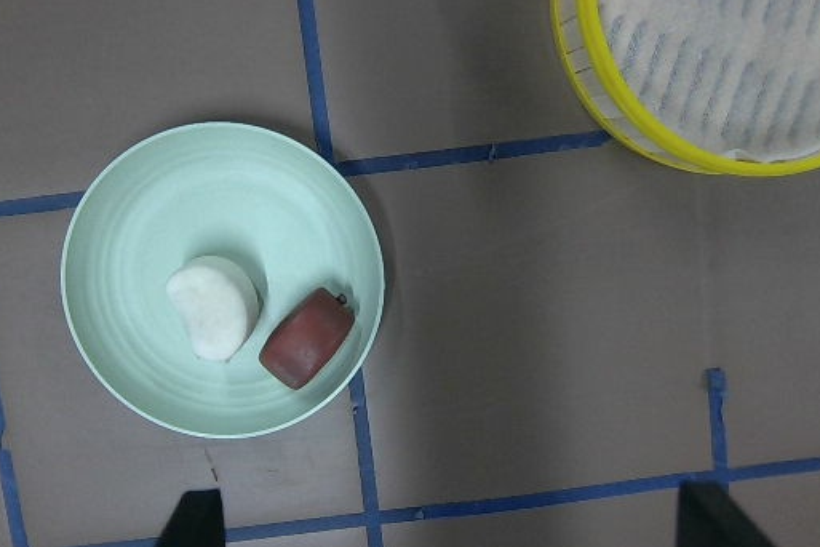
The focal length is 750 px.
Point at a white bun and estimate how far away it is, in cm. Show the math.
Location: (214, 306)
Edge pixels: (195, 258), (238, 349)
Size in pixels = √((238 − 195)² + (349 − 258)²) = 101 px
Real size ≈ 6.0 cm
Distance from the camera = focal length × real size ÷ size in pixels = 750 × 6.0 ÷ 101 = 44.6 cm
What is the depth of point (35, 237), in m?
0.477
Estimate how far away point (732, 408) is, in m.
0.510
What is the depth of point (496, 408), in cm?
50.5
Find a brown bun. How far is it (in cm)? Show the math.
Location: (309, 339)
Edge pixels: (274, 374), (341, 301)
Size in pixels = √((341 − 274)² + (374 − 301)²) = 99 px
Real size ≈ 5.9 cm
Distance from the camera = focal length × real size ÷ size in pixels = 750 × 5.9 ÷ 99 = 44.7 cm
